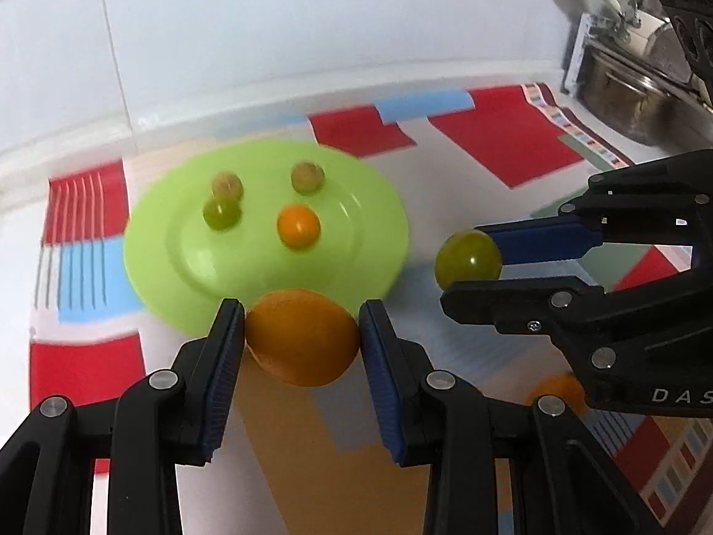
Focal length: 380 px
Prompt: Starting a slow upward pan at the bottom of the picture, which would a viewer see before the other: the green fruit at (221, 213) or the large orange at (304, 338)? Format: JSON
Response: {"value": "the large orange"}

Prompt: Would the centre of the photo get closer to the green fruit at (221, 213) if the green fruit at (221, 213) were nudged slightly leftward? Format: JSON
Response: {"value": "no"}

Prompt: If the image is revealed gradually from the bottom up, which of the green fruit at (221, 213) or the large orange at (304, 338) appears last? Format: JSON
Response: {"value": "the green fruit"}

